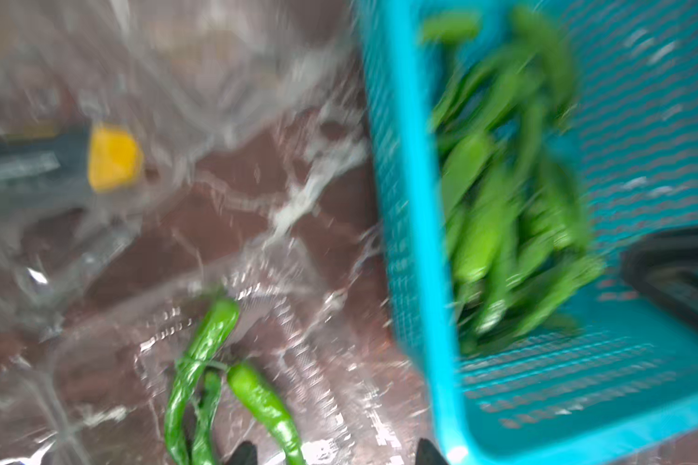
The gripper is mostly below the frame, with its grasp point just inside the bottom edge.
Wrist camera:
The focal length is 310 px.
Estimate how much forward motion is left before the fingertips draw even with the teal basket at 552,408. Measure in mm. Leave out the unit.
56

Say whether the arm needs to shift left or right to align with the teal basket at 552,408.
right

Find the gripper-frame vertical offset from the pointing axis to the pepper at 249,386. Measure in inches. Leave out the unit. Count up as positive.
-2.1

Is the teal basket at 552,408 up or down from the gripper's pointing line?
down

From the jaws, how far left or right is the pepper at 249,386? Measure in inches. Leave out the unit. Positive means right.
-2.0

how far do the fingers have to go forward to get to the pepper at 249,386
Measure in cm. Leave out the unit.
7.9

